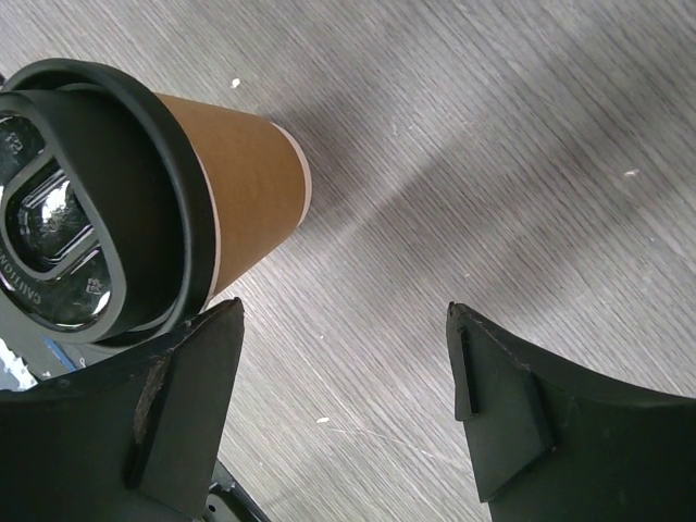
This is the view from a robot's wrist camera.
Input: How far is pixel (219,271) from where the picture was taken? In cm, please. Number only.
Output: 12.4
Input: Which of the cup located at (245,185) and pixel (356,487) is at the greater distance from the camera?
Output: pixel (356,487)
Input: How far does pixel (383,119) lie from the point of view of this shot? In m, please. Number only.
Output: 0.183
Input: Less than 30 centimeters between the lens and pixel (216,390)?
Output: yes
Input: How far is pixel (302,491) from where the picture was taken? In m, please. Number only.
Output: 0.270
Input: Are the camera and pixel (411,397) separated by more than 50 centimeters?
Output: no
